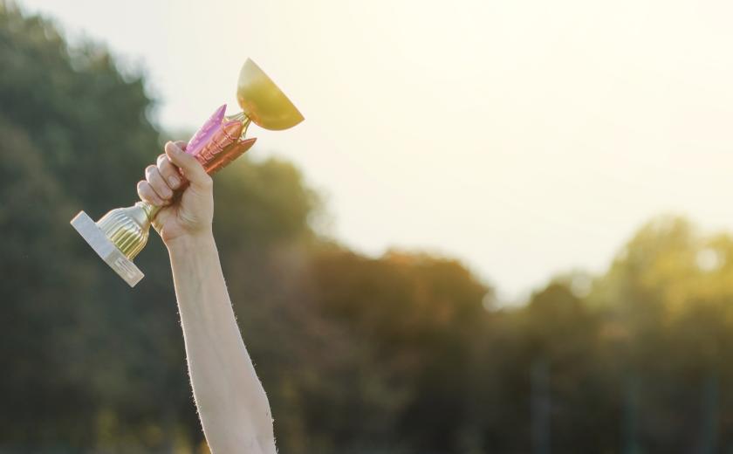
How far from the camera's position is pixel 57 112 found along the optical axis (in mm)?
37062

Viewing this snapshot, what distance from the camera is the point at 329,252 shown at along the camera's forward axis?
185 ft

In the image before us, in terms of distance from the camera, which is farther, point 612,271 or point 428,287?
point 612,271

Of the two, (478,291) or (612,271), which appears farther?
(612,271)

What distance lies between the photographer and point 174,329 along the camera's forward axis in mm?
41000

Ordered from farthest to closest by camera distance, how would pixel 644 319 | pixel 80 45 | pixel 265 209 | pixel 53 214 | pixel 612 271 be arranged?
pixel 612 271, pixel 644 319, pixel 265 209, pixel 80 45, pixel 53 214

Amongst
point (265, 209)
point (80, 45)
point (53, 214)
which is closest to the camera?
point (53, 214)

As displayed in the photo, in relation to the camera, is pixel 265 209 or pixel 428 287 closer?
pixel 265 209

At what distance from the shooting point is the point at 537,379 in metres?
56.8

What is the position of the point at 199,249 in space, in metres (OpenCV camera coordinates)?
(-0.40, 0.05, 2.99)

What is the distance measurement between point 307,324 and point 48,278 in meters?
17.2

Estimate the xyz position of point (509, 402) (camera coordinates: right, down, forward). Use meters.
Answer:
(6.55, 8.07, 56.75)

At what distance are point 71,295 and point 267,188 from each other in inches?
730

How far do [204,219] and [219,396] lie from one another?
0.43 m

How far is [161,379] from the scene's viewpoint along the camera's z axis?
39906 mm

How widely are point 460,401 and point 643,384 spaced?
823 centimetres

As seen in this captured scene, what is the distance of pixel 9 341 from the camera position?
1330 inches

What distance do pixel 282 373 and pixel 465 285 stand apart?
1826 cm

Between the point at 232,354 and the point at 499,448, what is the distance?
53281 millimetres

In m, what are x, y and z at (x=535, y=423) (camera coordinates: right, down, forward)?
(7.57, 8.82, 55.44)

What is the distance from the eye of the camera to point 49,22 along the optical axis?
41094 mm

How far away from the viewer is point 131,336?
38781 mm

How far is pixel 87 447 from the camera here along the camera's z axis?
122 feet
